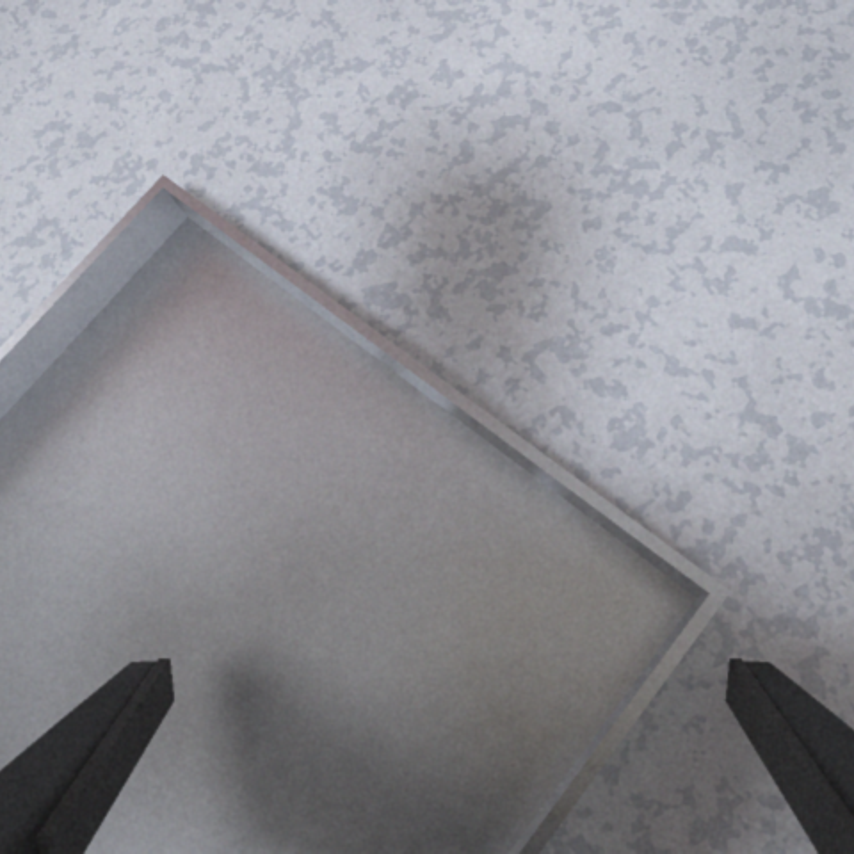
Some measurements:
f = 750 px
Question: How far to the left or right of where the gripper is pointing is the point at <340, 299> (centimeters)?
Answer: Left: 2.1 cm.

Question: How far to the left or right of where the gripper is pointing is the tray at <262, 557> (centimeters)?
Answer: Left: 3.1 cm.

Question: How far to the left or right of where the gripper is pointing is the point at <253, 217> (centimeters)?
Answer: Left: 3.9 cm.

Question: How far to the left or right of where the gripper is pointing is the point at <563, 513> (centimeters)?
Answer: Right: 1.9 cm.

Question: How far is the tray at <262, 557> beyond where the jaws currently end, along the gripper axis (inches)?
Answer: 0.8 in.

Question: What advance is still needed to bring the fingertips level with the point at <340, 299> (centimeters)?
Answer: 4.7 cm.

